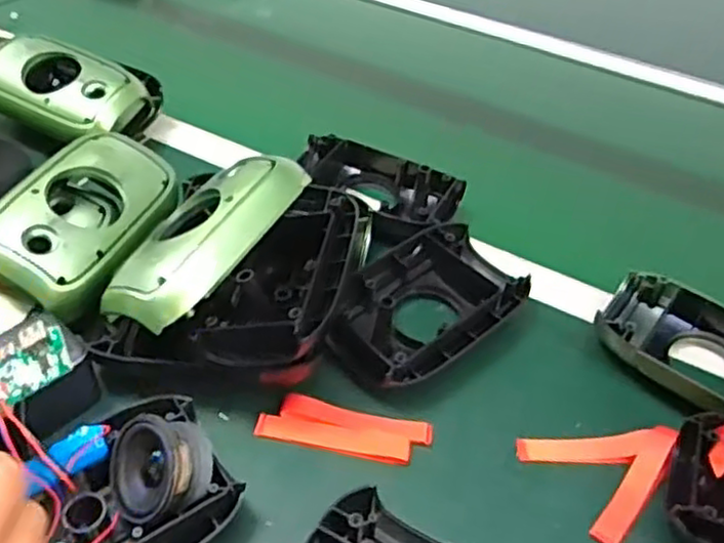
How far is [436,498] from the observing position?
0.439m

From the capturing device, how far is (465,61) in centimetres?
126.9

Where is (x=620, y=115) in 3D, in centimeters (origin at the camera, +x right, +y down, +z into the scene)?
(42.0, -25.4, 113.9)

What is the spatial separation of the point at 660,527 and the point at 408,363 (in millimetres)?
182

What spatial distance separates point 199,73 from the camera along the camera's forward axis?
4.195ft

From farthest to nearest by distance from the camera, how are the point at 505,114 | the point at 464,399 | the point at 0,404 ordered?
1. the point at 505,114
2. the point at 464,399
3. the point at 0,404

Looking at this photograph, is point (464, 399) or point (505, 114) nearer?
point (464, 399)

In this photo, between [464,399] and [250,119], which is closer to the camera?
[464,399]

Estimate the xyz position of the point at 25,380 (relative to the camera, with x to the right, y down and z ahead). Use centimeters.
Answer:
(-16.6, 5.4, 34.8)

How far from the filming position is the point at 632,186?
1.145 m

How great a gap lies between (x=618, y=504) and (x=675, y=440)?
0.056 m

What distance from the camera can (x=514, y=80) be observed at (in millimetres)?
1243

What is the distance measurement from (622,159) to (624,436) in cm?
78.4

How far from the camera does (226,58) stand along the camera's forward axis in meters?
1.288

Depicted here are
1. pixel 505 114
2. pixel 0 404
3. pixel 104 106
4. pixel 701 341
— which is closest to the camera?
pixel 0 404

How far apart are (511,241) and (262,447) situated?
94.7cm

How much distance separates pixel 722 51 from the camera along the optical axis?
1.106 m

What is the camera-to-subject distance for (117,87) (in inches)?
24.99

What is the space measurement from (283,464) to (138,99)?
379mm

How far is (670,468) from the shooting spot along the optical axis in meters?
0.450

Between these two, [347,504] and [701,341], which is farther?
[701,341]

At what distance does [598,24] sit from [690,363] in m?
0.845

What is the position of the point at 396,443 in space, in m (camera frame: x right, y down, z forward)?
(0.022, 0.111, 0.461)
